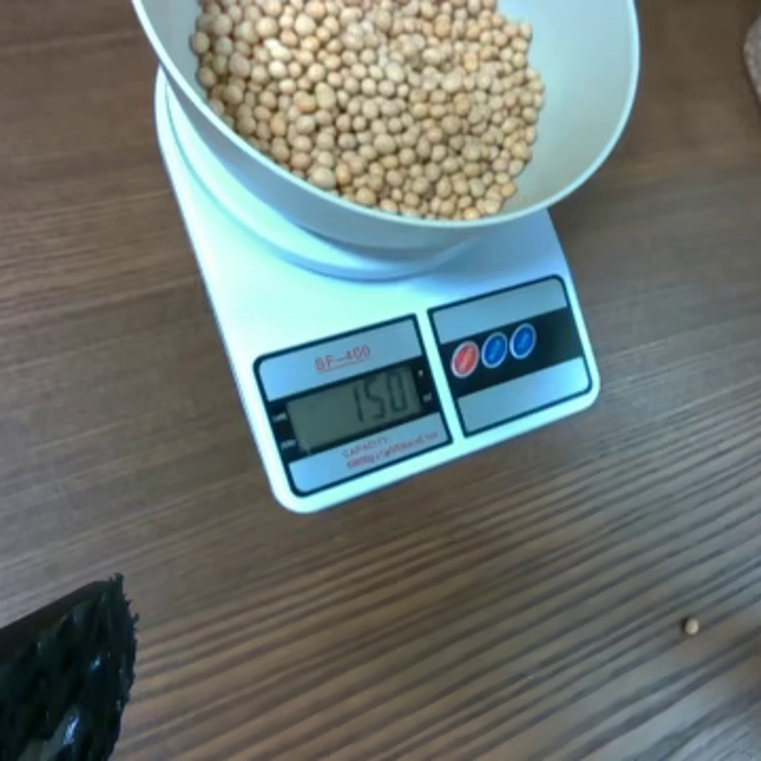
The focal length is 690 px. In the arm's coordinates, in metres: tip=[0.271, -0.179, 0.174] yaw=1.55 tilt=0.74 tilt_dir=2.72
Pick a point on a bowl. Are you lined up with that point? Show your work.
Bowl: pixel (584, 49)
Going straight down, the gripper lands at: (304, 565)
Offset right in the image ≈ 0.084 m
Offset up in the image ≈ 0.194 m
Image right, in the arm's axes = (cos(yaw), sin(yaw)) = (cos(1.55), sin(1.55)) = (0.021, 1.000)
Image up, in the arm's axes = (-sin(yaw), cos(yaw)) = (-1.000, 0.021)
Move = offset right × image right + offset up × image up = 0.084 × (0.021, 1.000) + 0.194 × (-1.000, 0.021) = (-0.192, 0.088) m
New position = tip + move = (0.271, -0.179) + (-0.192, 0.088) = (0.079, -0.091) m
Distance to move = √((-0.192)² + 0.088²) = 0.211 m
Lined up (within 0.02 m)? 0.211 ≥ 0.02, so no
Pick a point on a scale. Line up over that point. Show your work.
Scale: pixel (415, 358)
Going straight down, the gripper lands at: (304, 565)
Offset right in the image ≈ 0.037 m
Offset up in the image ≈ 0.083 m
Image right, in the arm's axes = (cos(yaw), sin(yaw)) = (cos(1.55), sin(1.55)) = (0.021, 1.000)
Image up, in the arm's axes = (-sin(yaw), cos(yaw)) = (-1.000, 0.021)
Move = offset right × image right + offset up × image up = 0.037 × (0.021, 1.000) + 0.083 × (-1.000, 0.021) = (-0.082, 0.039) m
New position = tip + move = (0.271, -0.179) + (-0.082, 0.039) = (0.189, -0.140) m
Distance to move = √((-0.082)² + 0.039²) = 0.091 m
Lined up to begin with (within 0.02 m)? 0.091 ≥ 0.02, so no
